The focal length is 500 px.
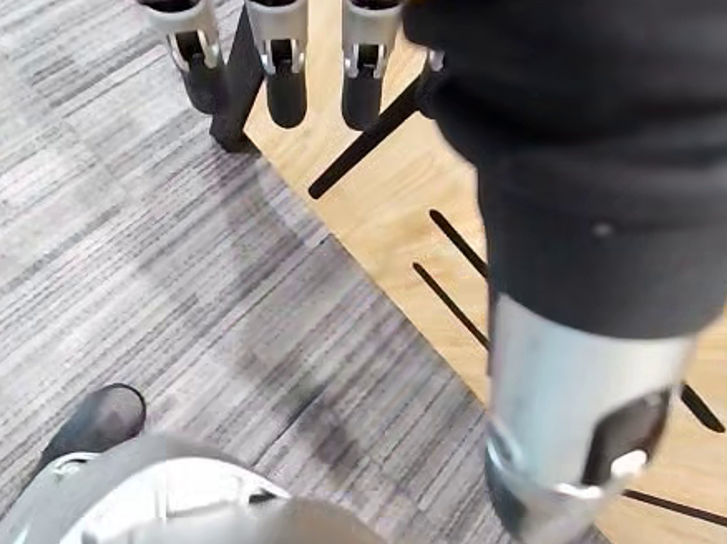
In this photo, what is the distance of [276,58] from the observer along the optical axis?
0.171 meters

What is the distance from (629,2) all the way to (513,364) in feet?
0.181

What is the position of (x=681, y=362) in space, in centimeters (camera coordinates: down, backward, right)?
(1.3, -7.8, 4.7)

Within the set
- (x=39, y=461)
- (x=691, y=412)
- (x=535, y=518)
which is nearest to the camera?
(x=535, y=518)

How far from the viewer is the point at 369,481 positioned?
24.02 inches

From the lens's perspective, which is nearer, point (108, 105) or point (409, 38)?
point (409, 38)

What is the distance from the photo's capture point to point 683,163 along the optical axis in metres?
0.056

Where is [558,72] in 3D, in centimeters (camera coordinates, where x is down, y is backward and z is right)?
(-2.2, -5.5, 2.2)

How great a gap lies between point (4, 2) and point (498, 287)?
0.726 meters

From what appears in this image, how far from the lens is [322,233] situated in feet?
2.114

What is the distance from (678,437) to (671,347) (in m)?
0.353

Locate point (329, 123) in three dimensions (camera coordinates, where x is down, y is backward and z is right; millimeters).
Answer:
(-142, -467, -32)

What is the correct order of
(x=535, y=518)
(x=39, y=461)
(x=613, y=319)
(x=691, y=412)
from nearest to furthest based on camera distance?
(x=613, y=319) → (x=535, y=518) → (x=691, y=412) → (x=39, y=461)

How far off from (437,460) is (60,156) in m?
0.576

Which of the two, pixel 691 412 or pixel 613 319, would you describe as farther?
pixel 691 412

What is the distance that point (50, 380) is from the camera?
19.93 inches

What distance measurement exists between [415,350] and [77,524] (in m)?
0.514

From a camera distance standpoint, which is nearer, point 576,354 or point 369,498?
point 576,354

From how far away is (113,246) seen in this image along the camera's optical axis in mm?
553

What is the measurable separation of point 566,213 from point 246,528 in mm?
144

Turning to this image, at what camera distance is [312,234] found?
25.20 inches

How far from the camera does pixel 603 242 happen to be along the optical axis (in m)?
0.064

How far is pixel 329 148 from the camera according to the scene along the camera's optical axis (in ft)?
1.648
